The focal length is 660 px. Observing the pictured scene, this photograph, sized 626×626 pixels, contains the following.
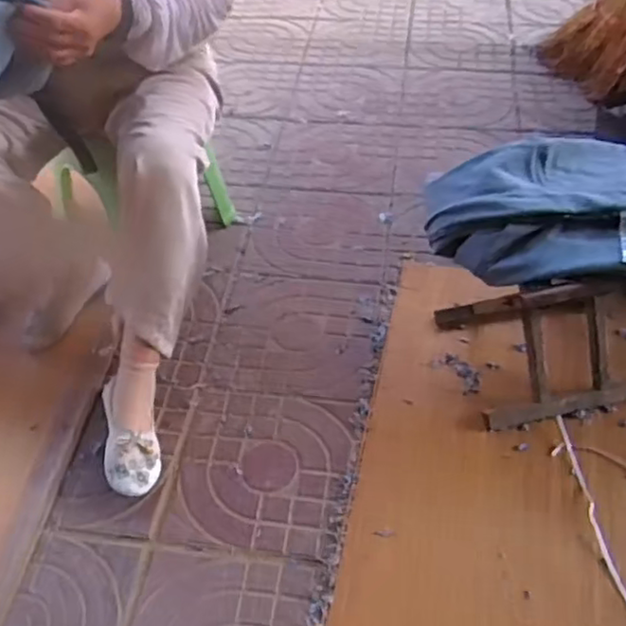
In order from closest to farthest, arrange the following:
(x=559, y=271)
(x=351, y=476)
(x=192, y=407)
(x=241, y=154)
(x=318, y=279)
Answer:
1. (x=559, y=271)
2. (x=351, y=476)
3. (x=192, y=407)
4. (x=318, y=279)
5. (x=241, y=154)

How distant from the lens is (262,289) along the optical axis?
132.1 cm

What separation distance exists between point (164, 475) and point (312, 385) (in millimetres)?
298

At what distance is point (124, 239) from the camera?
3.355 feet

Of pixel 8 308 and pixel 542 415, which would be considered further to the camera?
pixel 8 308

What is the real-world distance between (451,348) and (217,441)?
45.2 cm

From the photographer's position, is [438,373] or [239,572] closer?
[239,572]

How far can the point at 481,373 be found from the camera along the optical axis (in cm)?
114.0

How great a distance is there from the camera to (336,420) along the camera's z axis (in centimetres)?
109.5

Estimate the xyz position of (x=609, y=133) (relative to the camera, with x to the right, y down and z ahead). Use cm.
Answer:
(48.5, -28.9, 113.3)

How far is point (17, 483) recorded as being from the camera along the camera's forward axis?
1016 millimetres

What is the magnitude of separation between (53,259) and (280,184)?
571mm

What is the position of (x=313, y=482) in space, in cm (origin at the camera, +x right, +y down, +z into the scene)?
(0.0, 26.9, 101.1)

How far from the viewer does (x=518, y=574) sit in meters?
0.895

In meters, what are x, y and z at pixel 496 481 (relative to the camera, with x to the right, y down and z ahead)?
(0.286, 0.264, 1.005)

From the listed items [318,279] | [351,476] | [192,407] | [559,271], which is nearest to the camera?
[559,271]

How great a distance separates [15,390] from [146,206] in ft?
1.481

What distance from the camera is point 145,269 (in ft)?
3.340

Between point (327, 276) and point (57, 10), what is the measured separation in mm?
667

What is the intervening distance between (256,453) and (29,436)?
1.294 ft

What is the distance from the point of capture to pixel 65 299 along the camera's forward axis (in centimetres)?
121.2

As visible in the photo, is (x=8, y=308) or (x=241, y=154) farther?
(x=241, y=154)

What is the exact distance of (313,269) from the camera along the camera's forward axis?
136.1 centimetres
